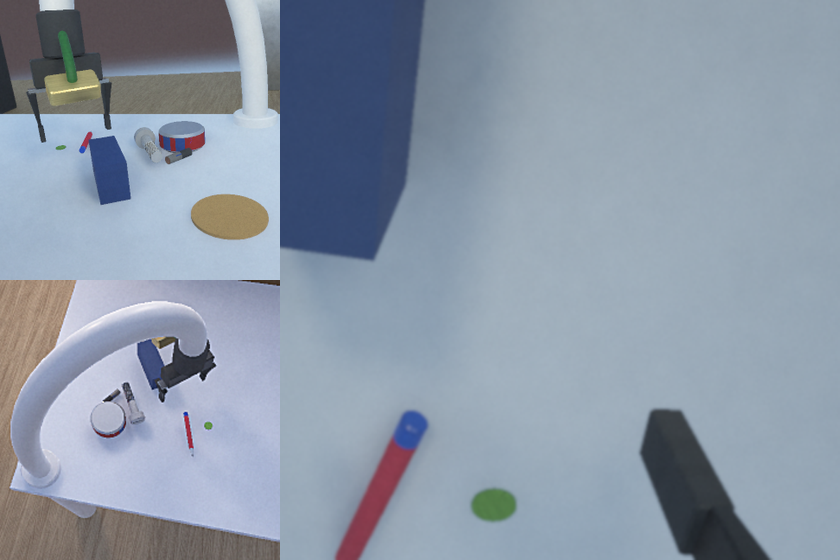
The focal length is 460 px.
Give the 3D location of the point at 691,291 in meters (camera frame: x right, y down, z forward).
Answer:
(0.043, 0.004, 0.171)

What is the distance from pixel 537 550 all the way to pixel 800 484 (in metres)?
0.121

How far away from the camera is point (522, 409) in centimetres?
18.2

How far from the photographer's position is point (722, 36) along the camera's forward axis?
13.5cm

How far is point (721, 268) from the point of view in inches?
6.63

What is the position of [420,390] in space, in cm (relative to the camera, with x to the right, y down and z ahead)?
(-5.4, 4.3, 16.9)

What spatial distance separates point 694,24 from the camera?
0.132 meters

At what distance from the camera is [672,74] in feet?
0.447

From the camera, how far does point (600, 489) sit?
210 millimetres

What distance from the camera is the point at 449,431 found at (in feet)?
0.593

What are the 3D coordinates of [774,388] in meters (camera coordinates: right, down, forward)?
(0.080, 0.042, 0.198)

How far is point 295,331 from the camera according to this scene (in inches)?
5.82

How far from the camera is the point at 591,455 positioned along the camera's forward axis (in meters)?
0.200
